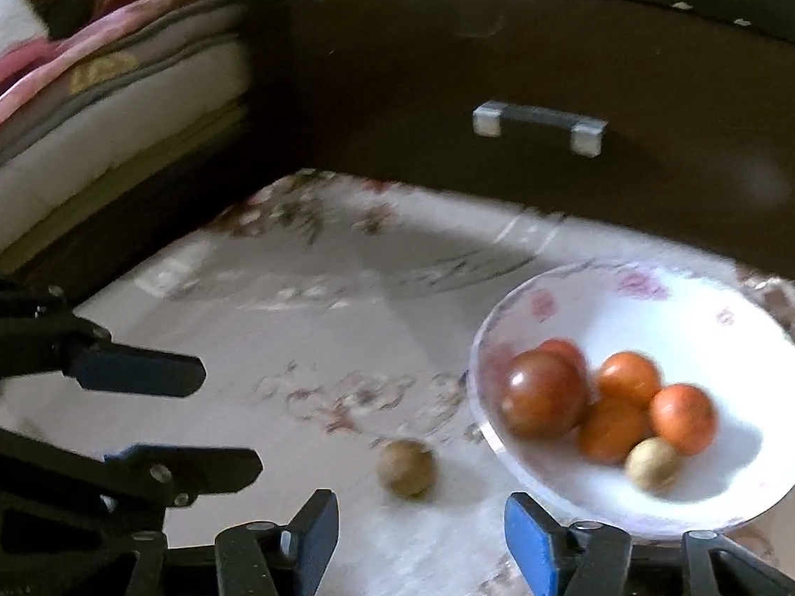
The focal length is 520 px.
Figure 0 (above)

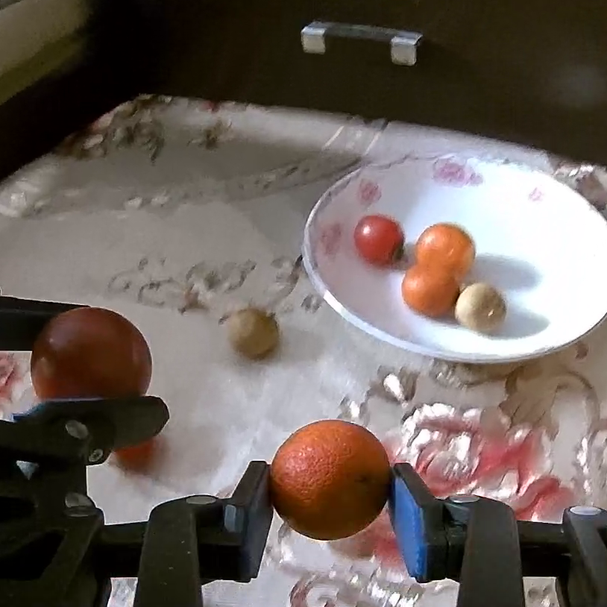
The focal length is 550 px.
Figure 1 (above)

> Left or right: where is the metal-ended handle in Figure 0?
right
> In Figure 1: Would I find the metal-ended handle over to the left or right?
right
